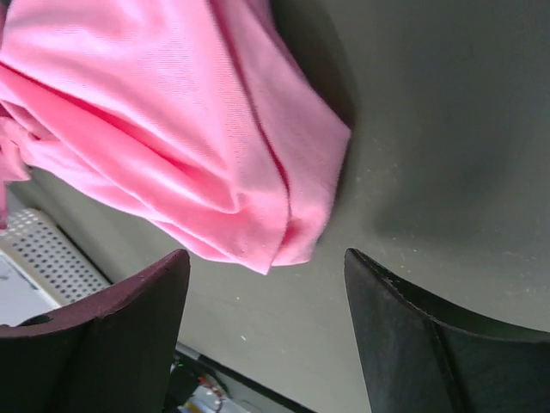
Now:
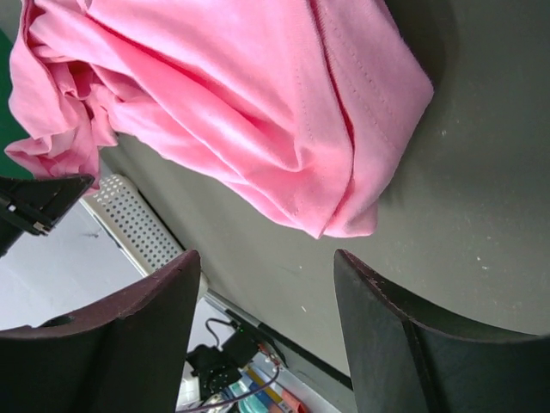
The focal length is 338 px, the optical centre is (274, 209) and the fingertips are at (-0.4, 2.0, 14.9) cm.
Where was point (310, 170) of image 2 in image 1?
[247, 211]
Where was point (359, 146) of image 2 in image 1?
[293, 190]
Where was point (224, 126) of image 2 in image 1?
[153, 173]
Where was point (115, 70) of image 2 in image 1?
[24, 107]
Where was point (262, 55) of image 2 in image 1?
[190, 107]
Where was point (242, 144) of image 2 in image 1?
[173, 189]
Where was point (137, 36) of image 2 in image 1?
[54, 83]
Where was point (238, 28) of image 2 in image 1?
[165, 82]
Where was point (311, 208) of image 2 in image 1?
[256, 247]
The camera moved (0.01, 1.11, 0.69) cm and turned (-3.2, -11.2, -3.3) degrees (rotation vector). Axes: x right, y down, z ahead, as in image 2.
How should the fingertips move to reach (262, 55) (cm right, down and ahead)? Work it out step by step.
Same point in image 1: (190, 107)
Lens distortion: small
With the camera's turn undone = (190, 107) rotated by (3.2, 11.2, 3.3) degrees = (263, 86)
Shift in y = 86 - 55 = 31 px
Pixels from centre = 86 - 209 = -123 px
Depth = (focal length * move down - pixels from centre * move ahead) / shift = (338 * 1.11 - (-123) * 0.69) / 31 = (375.18 - (-84.87)) / 31 = 460.05 / 31 = 14.8 cm
Right of the camera = (x - centre x) * depth / focal length = (262 - 274) * 14.8 / 338 = -0.5 cm
Down from the camera = (y - centre y) * depth / focal length = (55 - 209) * 14.8 / 338 = -6.7 cm
Offset = (right, down, depth) - fingertips = (-0.5, -6.7, 14.8) - (-0.4, 2.0, 14.9) = (-0.1, -8.7, -0.1) cm
Between the fingers? no
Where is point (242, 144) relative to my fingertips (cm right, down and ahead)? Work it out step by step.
Same point in image 1: (173, 189)
Lens distortion: small
With the camera's turn undone = (173, 189) rotated by (3.2, 11.2, 3.3) degrees = (243, 167)
Shift in y = 167 - 144 = 23 px
Pixels from centre = 167 - 209 = -42 px
Depth = (focal length * move down - pixels from centre * move ahead) / shift = (338 * 1.11 - (-42) * 0.69) / 23 = (375.18 - (-28.98)) / 23 = 404.16 / 23 = 17.6 cm
Right of the camera = (x - centre x) * depth / focal length = (242 - 274) * 17.6 / 338 = -1.7 cm
Down from the camera = (y - centre y) * depth / focal length = (144 - 209) * 17.6 / 338 = -3.4 cm
Offset = (right, down, depth) - fingertips = (-1.7, -3.4, 17.6) - (-0.4, 2.0, 14.9) = (-1.3, -5.4, 2.7) cm
Between the fingers? no
